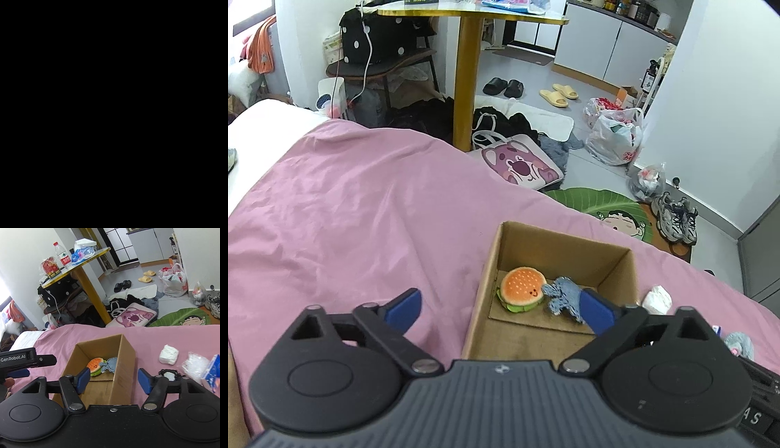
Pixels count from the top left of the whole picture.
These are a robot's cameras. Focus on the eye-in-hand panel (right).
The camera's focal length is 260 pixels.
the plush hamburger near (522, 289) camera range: 11.1 inches
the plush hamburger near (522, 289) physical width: 2.4 inches
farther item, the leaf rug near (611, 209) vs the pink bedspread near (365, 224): the leaf rug
